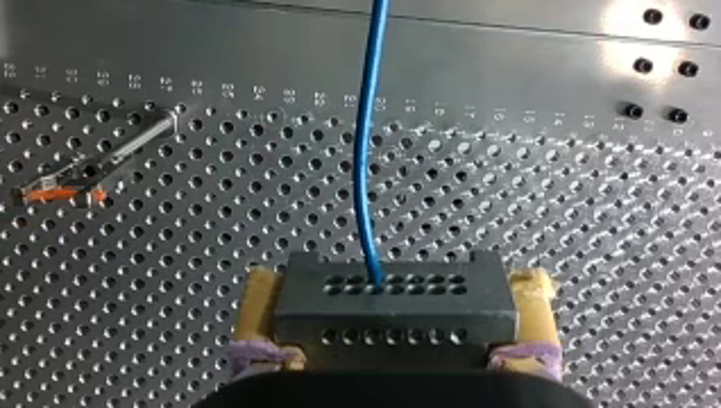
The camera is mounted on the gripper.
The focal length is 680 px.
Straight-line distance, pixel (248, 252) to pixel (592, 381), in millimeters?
about 278 mm

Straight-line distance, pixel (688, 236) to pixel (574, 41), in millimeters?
about 164 mm

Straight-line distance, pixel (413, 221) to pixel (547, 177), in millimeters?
about 97 mm

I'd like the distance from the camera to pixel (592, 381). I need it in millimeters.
about 517 mm

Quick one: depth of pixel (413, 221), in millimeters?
about 479 mm

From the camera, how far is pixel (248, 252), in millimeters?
about 491 mm

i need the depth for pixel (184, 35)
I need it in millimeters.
about 443 mm

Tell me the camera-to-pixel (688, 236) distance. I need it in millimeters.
about 477 mm

